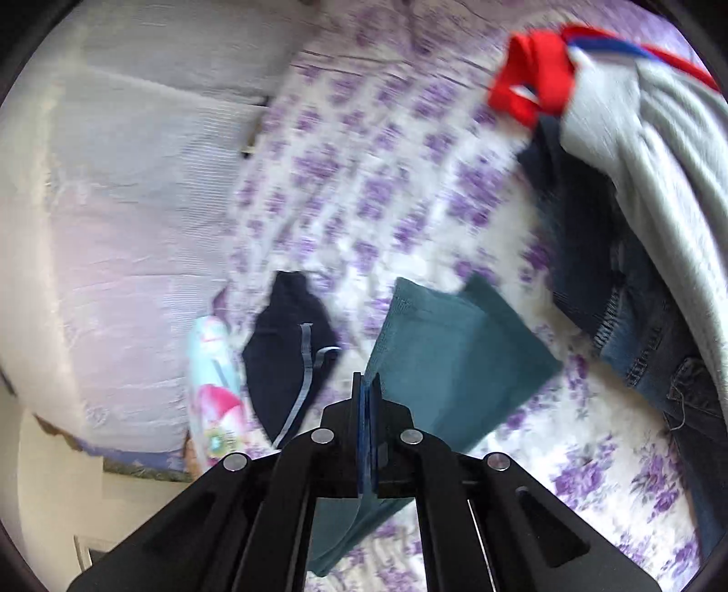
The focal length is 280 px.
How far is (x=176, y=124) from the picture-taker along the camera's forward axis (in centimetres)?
34.3

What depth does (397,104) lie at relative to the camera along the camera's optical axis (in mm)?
310

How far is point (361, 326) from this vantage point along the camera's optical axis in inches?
12.71

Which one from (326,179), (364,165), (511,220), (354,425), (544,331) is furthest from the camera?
(326,179)

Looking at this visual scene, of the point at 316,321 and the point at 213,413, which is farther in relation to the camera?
the point at 213,413

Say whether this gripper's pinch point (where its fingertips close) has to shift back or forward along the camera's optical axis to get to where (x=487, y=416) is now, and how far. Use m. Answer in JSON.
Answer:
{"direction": "forward", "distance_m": 0.060}

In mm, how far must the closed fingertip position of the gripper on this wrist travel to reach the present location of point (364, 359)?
187

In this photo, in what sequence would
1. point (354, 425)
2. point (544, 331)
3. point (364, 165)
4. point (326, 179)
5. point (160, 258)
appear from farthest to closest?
point (160, 258) → point (326, 179) → point (364, 165) → point (544, 331) → point (354, 425)

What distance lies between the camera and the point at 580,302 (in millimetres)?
125

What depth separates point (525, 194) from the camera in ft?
0.60

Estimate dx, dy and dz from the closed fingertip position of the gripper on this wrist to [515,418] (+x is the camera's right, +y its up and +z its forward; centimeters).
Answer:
(10.9, -4.3, 4.4)

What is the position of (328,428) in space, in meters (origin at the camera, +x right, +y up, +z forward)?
(-0.012, -0.037, 0.081)

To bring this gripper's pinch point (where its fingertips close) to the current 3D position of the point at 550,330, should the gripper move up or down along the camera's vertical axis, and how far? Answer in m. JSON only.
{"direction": "up", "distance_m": 0.023}

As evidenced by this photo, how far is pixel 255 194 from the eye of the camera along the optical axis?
479 mm

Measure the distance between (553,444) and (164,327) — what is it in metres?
0.93

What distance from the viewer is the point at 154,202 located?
44.4 cm

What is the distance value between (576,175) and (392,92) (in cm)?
32.5

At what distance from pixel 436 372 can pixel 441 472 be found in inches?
5.75

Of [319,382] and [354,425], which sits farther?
[319,382]

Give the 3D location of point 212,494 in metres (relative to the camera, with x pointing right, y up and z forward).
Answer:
(-0.038, -0.045, 0.050)

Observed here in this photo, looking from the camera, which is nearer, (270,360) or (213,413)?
(270,360)

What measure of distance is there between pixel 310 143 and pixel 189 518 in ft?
1.62

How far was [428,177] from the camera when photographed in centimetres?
27.2

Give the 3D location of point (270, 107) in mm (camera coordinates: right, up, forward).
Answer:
(-179, 379, 401)

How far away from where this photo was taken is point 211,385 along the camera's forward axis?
0.61 m

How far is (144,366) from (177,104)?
82.4 centimetres

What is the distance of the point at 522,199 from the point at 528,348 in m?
0.12
